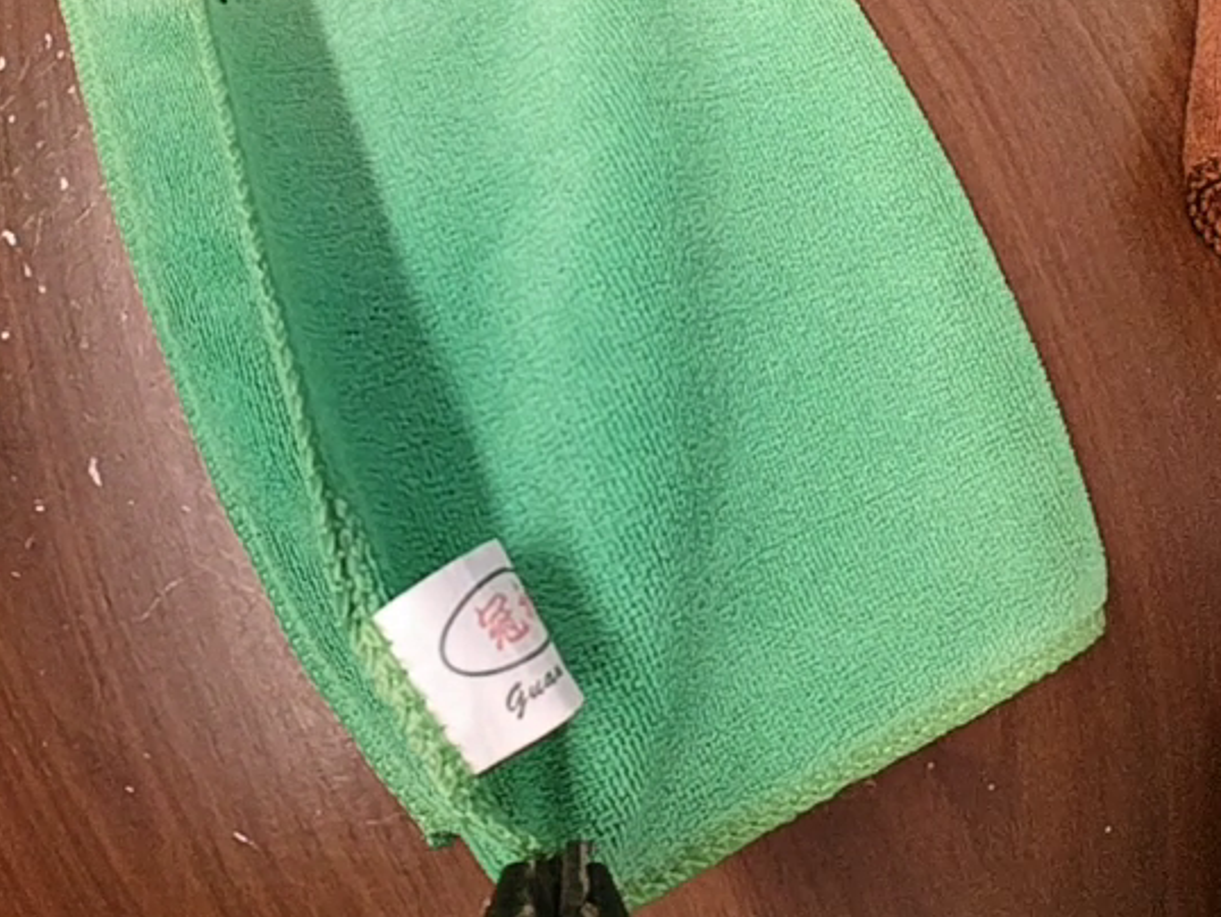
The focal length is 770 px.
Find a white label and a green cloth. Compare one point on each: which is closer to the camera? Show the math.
White label: at (470, 641), depth ≈ 9.5 cm
Green cloth: at (566, 250), depth ≈ 13.1 cm
Comparison: 9.5 < 13.1
Closer: white label
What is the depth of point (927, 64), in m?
0.131
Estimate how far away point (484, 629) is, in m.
0.096
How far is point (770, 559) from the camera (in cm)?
13.1
